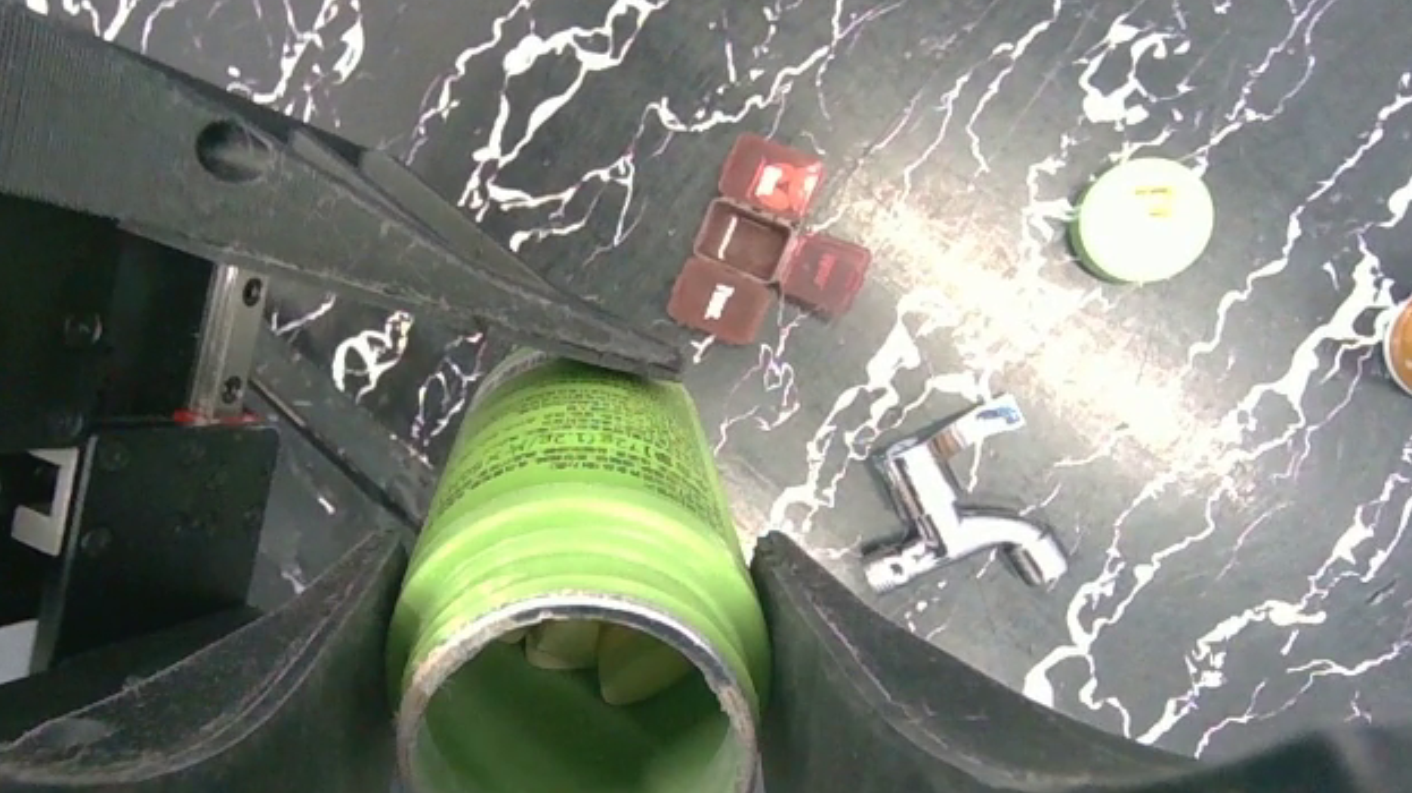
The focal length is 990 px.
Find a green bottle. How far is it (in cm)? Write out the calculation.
Location: (581, 463)
Edge pixels: (393, 611), (771, 653)
Size in the image = sqrt((771 - 393)**2 + (653 - 611)**2) = 380 px
Real size ~ 4.7 cm
Depth = focal length * real size / size in the image = 990 * 4.7 / 380 = 12.2 cm
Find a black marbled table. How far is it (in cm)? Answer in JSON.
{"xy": [1218, 10], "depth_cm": 39.4}
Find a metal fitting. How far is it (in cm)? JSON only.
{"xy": [957, 508], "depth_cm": 41.9}
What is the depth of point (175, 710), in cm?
8.0
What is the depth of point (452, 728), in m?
0.128
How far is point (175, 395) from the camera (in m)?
0.188
